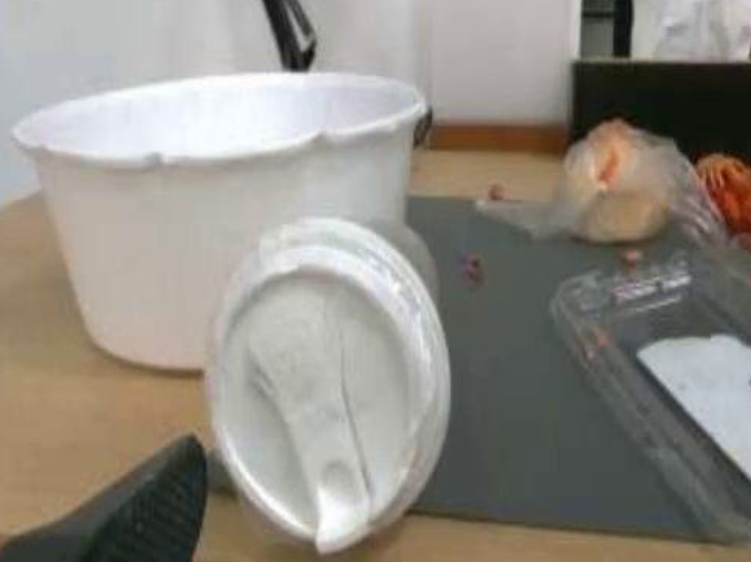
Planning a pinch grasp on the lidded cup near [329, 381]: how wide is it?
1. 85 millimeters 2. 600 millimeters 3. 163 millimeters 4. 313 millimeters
1
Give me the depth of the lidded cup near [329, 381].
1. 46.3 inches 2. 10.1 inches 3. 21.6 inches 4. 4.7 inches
2
